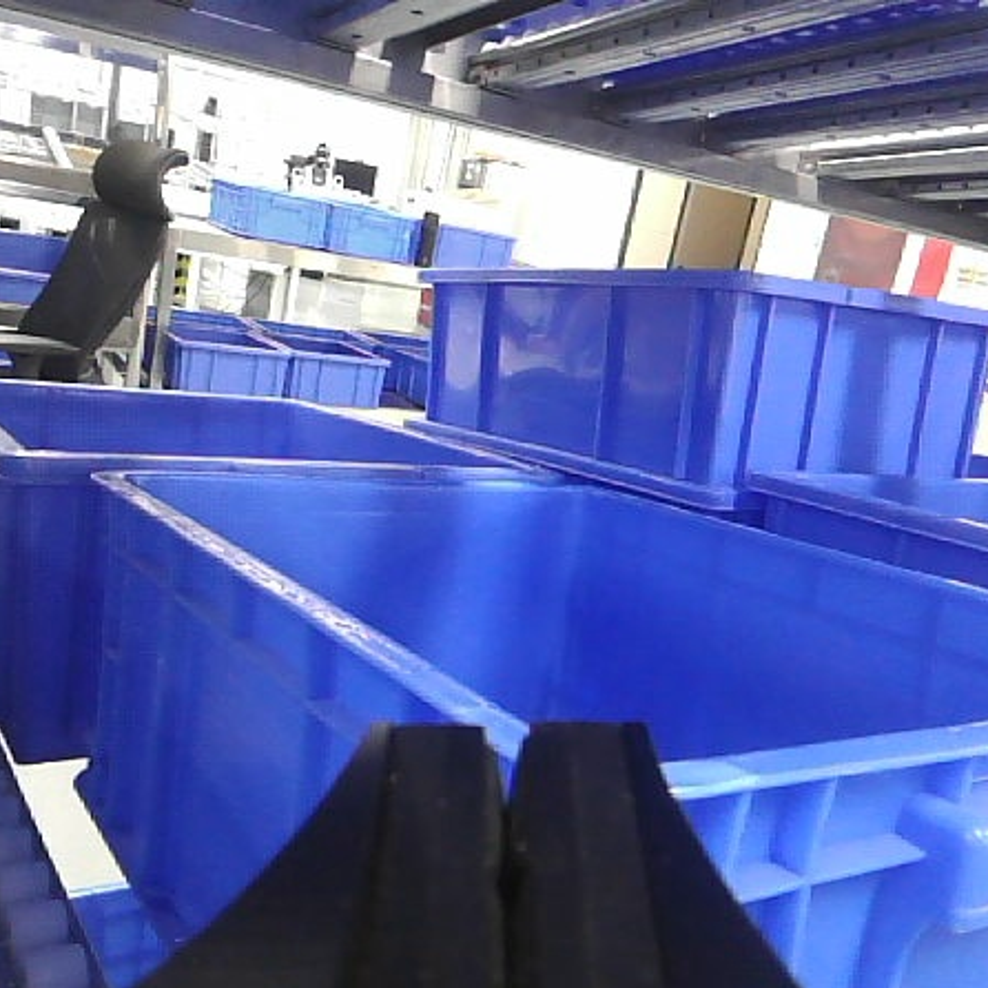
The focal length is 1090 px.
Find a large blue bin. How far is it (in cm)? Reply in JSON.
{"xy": [947, 785], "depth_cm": 27.5}
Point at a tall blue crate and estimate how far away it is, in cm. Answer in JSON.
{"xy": [661, 382], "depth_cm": 86.7}
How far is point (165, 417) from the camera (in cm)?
98.4
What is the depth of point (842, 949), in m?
0.28
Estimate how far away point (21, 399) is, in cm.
91.4
